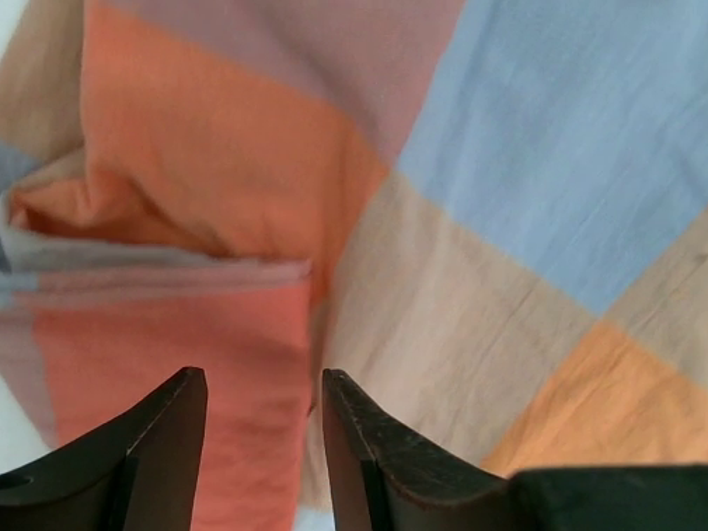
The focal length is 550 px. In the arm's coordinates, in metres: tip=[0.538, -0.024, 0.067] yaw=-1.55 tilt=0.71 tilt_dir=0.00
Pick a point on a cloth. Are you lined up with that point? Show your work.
Cloth: pixel (440, 188)
Going straight down, the gripper lands at: (261, 354)
Gap right in the image ≈ 0.055 m
Gap up in the image ≈ 0.052 m
Image right, in the arm's axes = (cos(yaw), sin(yaw)) = (cos(-1.55), sin(-1.55)) = (0.021, -1.000)
Image up, in the arm's axes = (-sin(yaw), cos(yaw)) = (1.000, 0.021)
Move = gap right × image right + gap up × image up = 0.055 × (0.021, -1.000) + 0.052 × (1.000, 0.021) = (0.053, -0.054) m
New position = tip + move = (0.538, -0.024) + (0.053, -0.054) = (0.591, -0.078) m
Length of the move = √(0.053² + (-0.054)²) = 0.076 m
Lined up (within 0.02 m)? 0.076 ≥ 0.02, so no
